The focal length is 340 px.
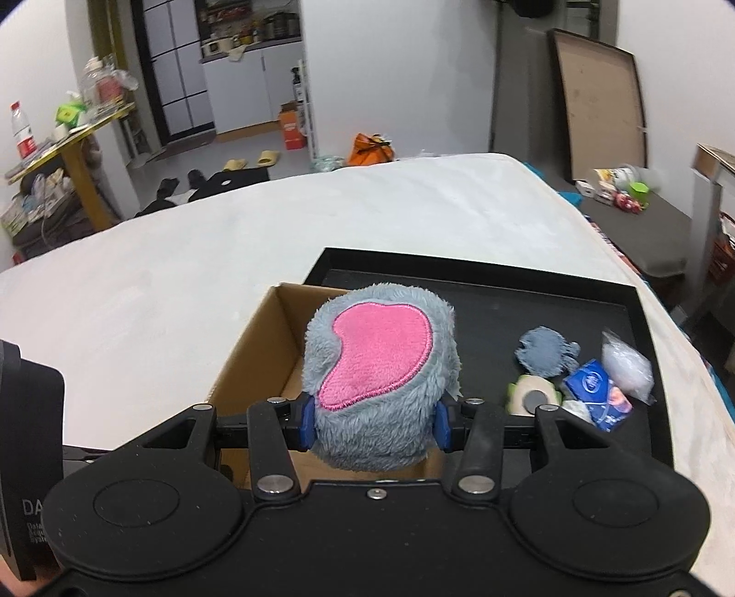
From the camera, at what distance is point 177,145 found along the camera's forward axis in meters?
2.537

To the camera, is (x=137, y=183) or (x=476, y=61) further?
(x=137, y=183)

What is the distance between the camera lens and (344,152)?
4.990 feet

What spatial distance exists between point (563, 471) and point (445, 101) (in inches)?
68.27

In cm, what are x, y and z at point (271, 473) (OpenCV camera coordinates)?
(-2.0, 3.3, 5.8)

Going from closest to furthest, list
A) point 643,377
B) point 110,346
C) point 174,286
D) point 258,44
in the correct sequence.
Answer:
point 643,377, point 110,346, point 174,286, point 258,44

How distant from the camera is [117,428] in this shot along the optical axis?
28.7cm

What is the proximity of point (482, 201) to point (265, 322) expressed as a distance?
1.464ft

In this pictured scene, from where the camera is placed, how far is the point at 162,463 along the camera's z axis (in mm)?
55

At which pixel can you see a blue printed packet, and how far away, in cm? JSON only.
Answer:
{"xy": [597, 392], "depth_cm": 27.1}

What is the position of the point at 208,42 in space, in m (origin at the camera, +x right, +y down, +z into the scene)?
(-1.308, -2.029, 1.845)

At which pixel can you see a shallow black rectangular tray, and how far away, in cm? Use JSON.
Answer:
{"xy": [551, 280], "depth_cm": 37.2}

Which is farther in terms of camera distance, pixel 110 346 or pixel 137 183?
pixel 137 183

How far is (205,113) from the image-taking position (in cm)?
252.2

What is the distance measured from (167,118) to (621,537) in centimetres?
362.5

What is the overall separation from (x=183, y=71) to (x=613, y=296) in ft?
11.222

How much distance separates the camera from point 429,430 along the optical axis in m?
0.107

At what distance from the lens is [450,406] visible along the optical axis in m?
0.103

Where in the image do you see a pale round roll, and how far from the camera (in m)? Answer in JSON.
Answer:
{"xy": [533, 394], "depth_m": 0.272}

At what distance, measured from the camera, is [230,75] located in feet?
6.578
